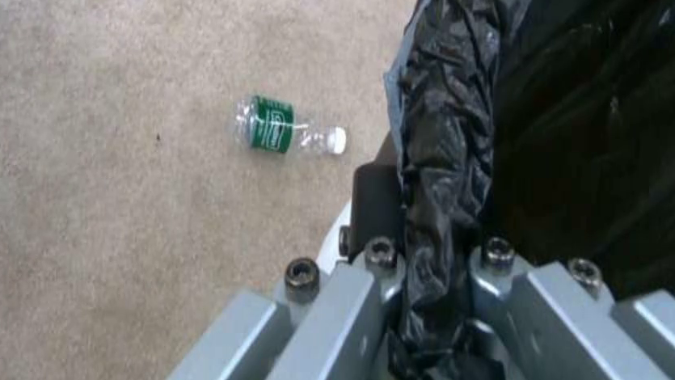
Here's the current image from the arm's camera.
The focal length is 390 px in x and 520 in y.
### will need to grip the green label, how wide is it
52 mm

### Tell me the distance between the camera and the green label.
551 mm

